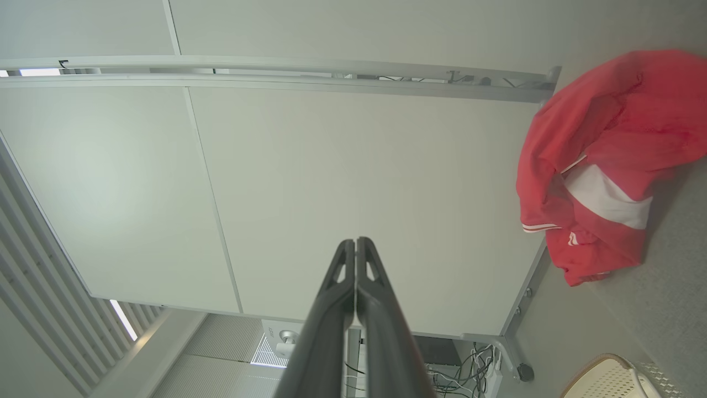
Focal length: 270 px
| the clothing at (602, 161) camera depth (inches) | 9.6 |
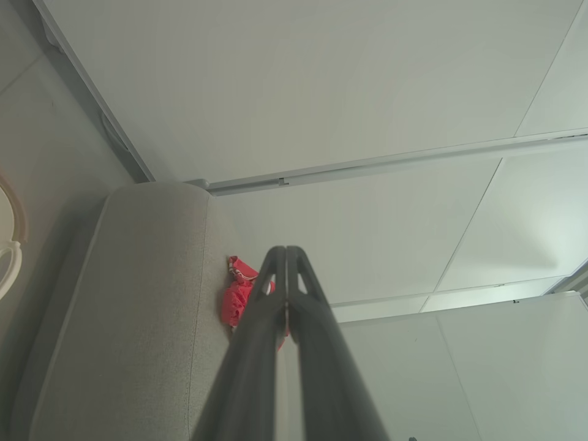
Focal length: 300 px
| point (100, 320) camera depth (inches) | 17.9 |
